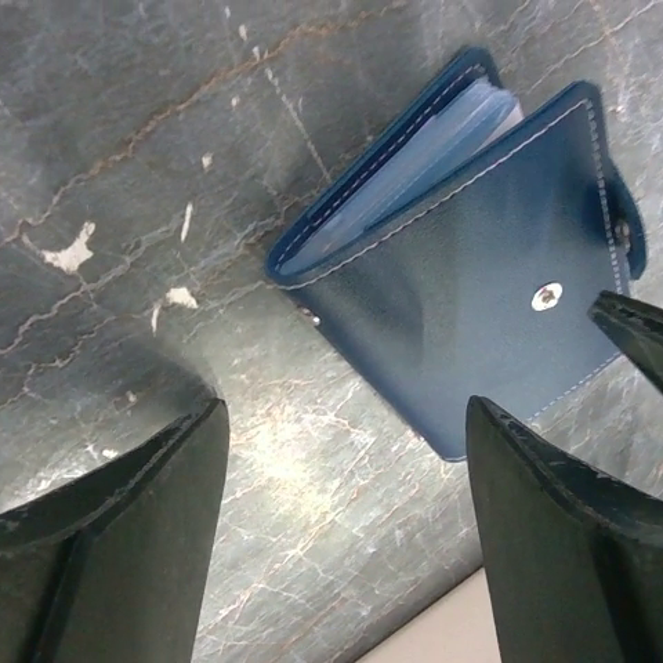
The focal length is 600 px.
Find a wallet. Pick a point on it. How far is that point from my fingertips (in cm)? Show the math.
Where the fingertips would meet: at (344, 408), depth ~ 14.9 cm
Wallet: at (446, 263), depth ~ 13.9 cm
Forward = object depth - fingertip depth = 13.9 - 14.9 = -1.0 cm
Right of the fingertips ~ 2.4 cm
Down from the fingertips ~ -3.5 cm
Straight-line distance = sqrt(forward**2 + right**2 + down**2) = sqrt((-1.0)**2 + 2.4**2 + (-3.5)**2) = 4.4 cm
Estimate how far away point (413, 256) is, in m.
0.134
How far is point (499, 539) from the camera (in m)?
0.113
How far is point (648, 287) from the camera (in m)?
0.249
